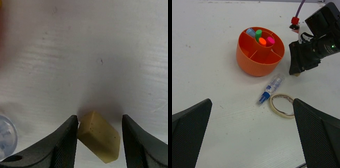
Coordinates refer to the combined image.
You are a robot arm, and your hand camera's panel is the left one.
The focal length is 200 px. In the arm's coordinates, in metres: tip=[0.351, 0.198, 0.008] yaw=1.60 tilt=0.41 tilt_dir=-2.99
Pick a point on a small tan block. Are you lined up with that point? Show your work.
Small tan block: at (99, 136)
Going straight down, the gripper lands at: (99, 114)
Error right in the image ≈ 0.001 m
Error up in the image ≈ -0.005 m
Image right, in the arm's axes = (cos(yaw), sin(yaw)) = (cos(1.60), sin(1.60)) = (-0.029, 1.000)
Image up, in the arm's axes = (-sin(yaw), cos(yaw)) = (-1.000, -0.029)
Move = error right × image right + error up × image up = 0.001 × (-0.029, 1.000) + (-0.005) × (-1.000, -0.029) = (0.005, 0.001) m
Target = tip + move = (0.351, 0.198) + (0.005, 0.001) = (0.356, 0.199) m
Length of the move = √(0.005² + 0.001²) = 0.005 m
Lined up (within 0.02 m)? 0.005 < 0.02, so yes
